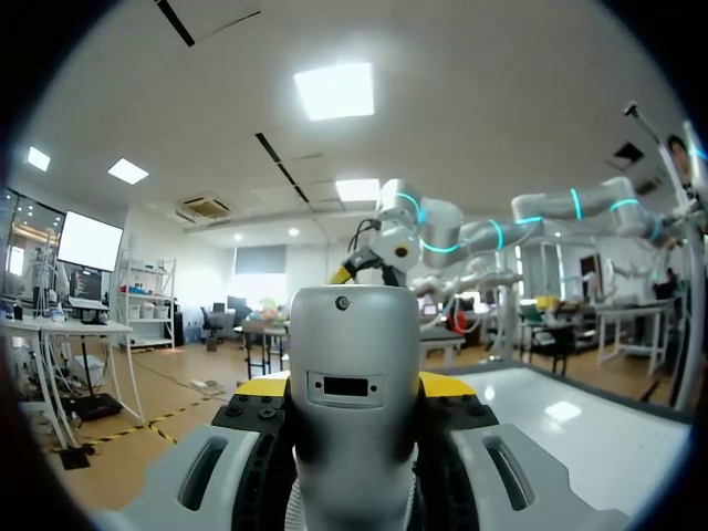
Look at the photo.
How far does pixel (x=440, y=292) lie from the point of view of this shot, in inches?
I'd estimate 63.6 inches.
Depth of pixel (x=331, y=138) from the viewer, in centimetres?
215.5 centimetres or so.
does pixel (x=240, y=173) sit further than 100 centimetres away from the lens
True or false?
true
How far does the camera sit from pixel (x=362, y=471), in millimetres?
Pixel (x=362, y=471) sits about 66 millimetres away.
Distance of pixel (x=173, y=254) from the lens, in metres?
Somewhere near 3.790 metres.
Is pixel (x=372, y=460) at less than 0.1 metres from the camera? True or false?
true
